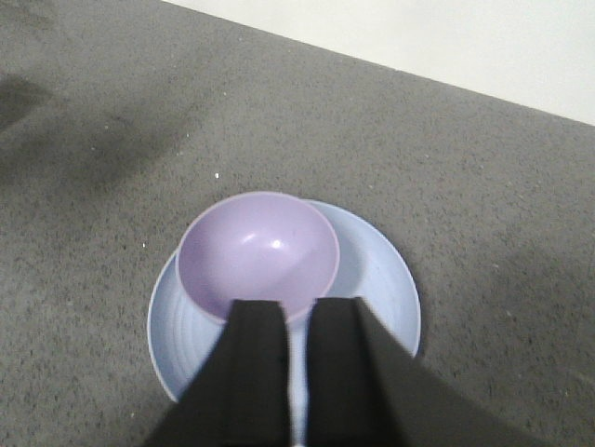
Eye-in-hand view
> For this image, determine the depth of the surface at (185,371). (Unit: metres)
approximately 0.359 metres
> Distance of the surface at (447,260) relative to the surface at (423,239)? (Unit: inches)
approximately 1.2 inches
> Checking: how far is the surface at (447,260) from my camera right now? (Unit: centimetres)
approximately 43.8 centimetres
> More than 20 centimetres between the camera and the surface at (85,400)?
yes
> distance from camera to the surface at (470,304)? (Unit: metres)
approximately 0.409 metres
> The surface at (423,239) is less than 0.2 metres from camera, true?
no
